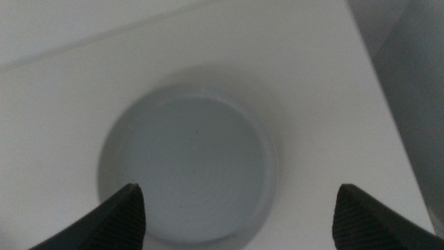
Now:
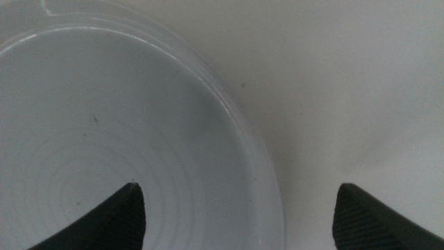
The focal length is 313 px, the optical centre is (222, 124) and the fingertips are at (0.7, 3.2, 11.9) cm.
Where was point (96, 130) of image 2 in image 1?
[196, 137]
